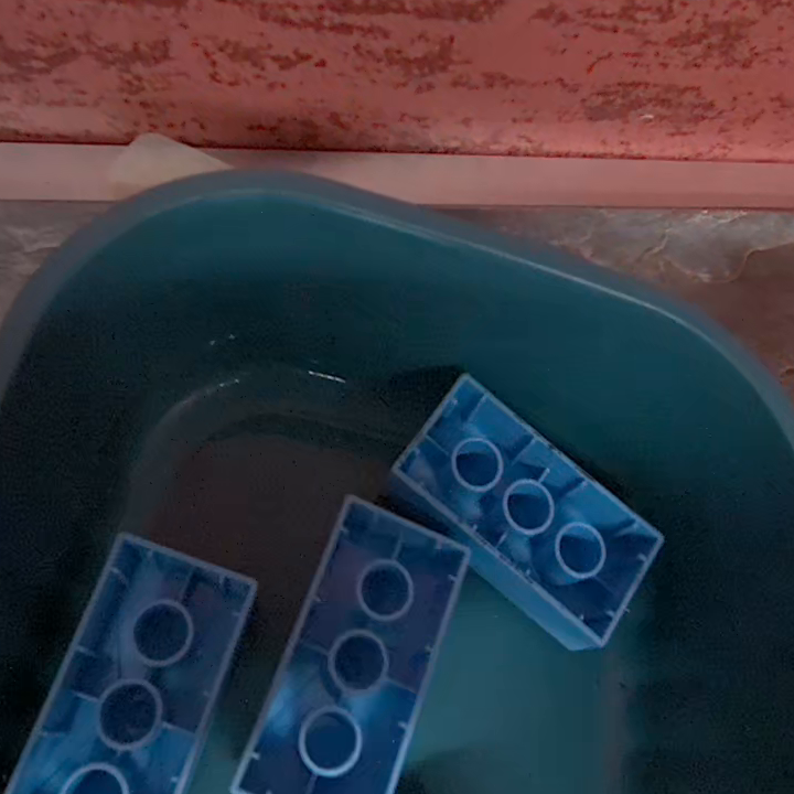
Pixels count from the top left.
Input: Tracing a straight line with your finger from the blue brick seen at (486, 481) toward the blue lego seen at (111, 751), do you move left or right?
1) right
2) left
Output: 2)
Input: If the blue brick seen at (486, 481) is towed to the left on screen, is it being pulled toward the blue lego seen at (111, 751)?
1) no
2) yes
Output: 2)
Input: Suppose the picture is rotated 270 degrees counterclockwise. Is the teal tub seen at (244, 333) then in the top or bottom half?
1) bottom
2) top
Output: 2)
Input: If objects were handed over in order from the top of the image to the bottom, which of the blue lego seen at (111, 751) or the blue brick seen at (486, 481) would be handed over last?
1) the blue brick
2) the blue lego
Output: 2)
Input: To keep a napkin apart from the teal tub seen at (244, 333), which side of the photo, right or left, should it be placed on?
1) left
2) right
Output: 2)
